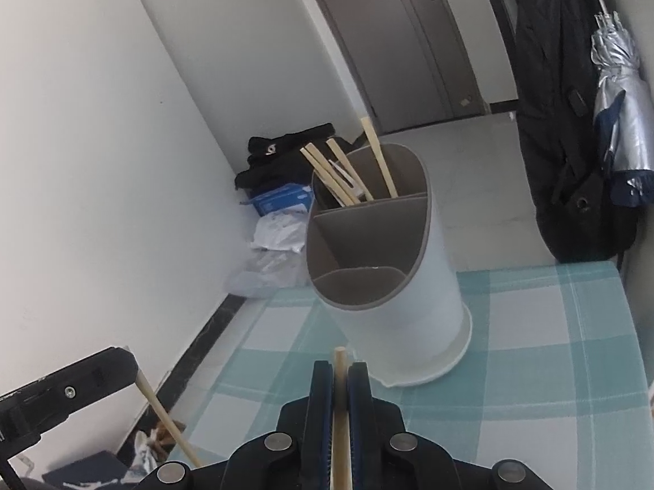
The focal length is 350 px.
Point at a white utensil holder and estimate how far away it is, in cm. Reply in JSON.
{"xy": [400, 308], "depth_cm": 23.4}
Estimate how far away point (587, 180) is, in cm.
34.4
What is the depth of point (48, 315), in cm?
72.4
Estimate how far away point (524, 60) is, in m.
0.316
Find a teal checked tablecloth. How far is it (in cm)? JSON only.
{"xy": [547, 359], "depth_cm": 24.9}
